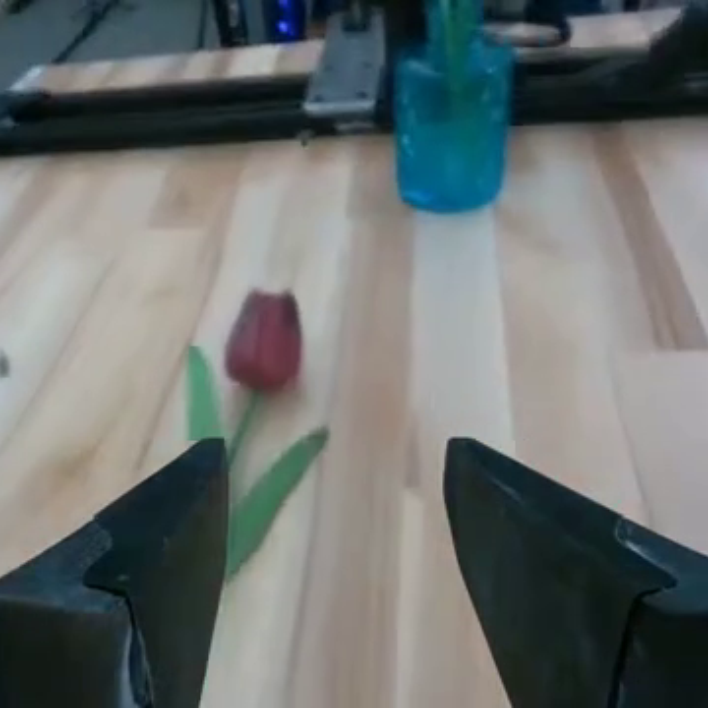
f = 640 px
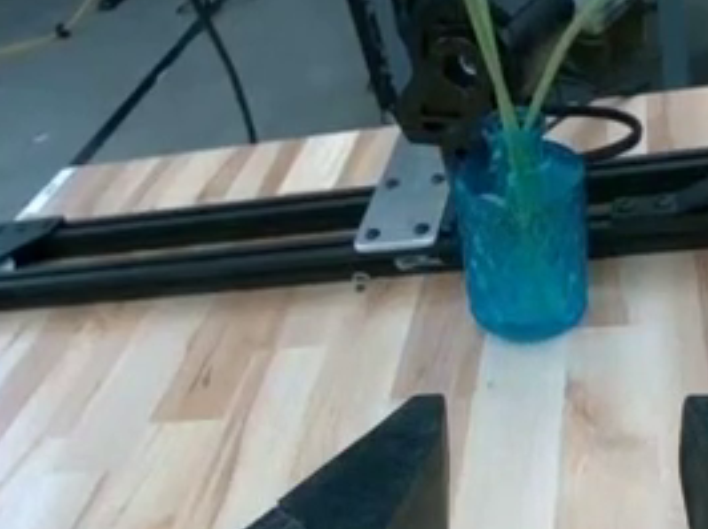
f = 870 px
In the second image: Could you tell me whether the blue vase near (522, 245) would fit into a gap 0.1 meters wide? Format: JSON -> {"estimate": true}
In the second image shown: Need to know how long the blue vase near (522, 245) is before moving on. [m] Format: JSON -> {"estimate_m": 0.106}
